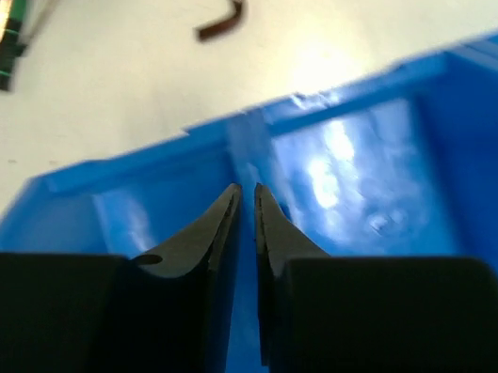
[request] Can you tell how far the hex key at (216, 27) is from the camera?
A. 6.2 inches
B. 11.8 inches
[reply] B.
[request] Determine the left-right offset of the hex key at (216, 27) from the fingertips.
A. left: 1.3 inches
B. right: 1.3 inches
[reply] A.
